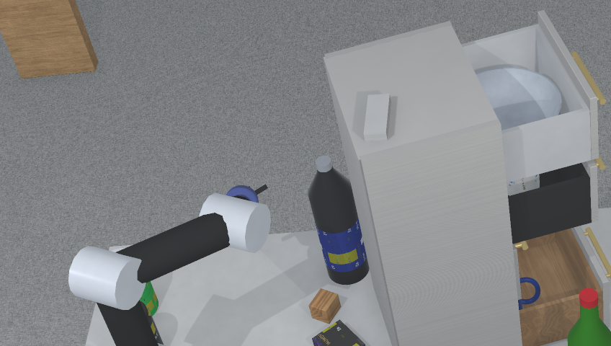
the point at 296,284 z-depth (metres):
2.53
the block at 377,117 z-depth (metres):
1.91
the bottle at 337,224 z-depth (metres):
2.39
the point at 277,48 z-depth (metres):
4.32
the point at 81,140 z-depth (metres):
4.14
